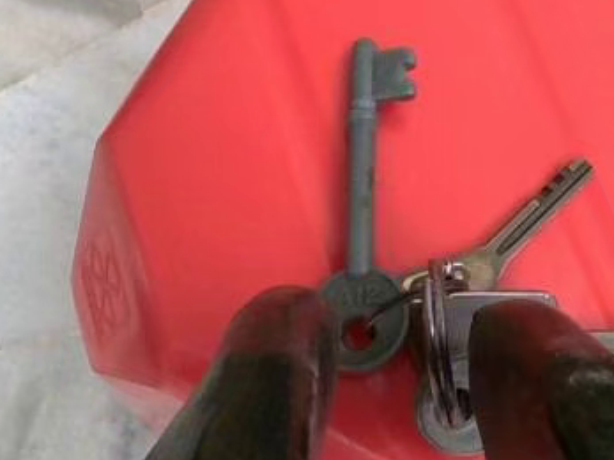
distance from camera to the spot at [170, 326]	5.2 in
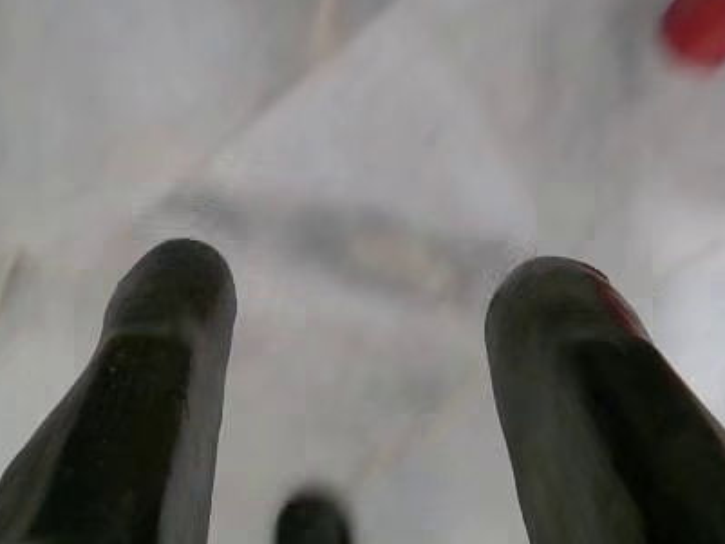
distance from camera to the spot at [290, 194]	27.3 in
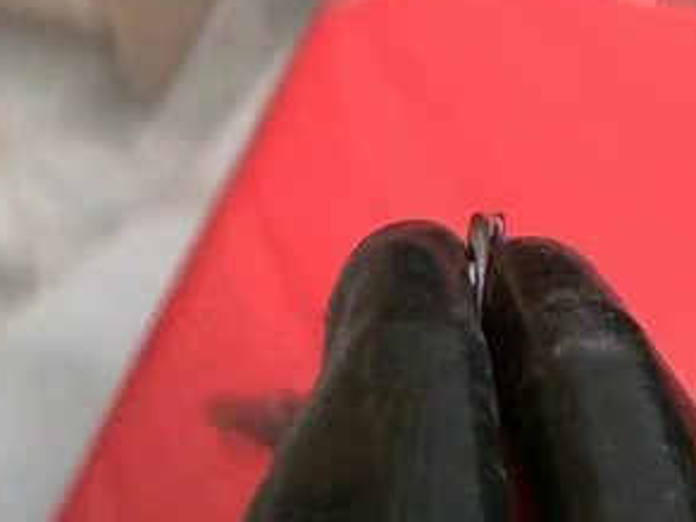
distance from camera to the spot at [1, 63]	33.4 in
